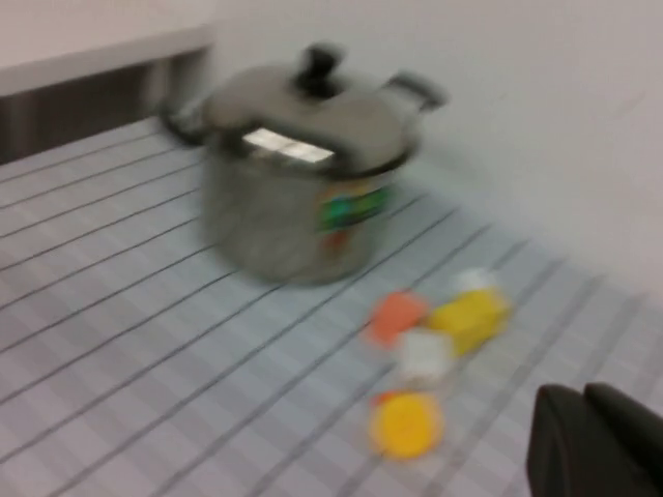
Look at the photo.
sensor-to-spot at pixel (106, 60) distance: 0.84 m
the pot at (280, 233) depth value: 0.57 m
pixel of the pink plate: can't see any pink plate
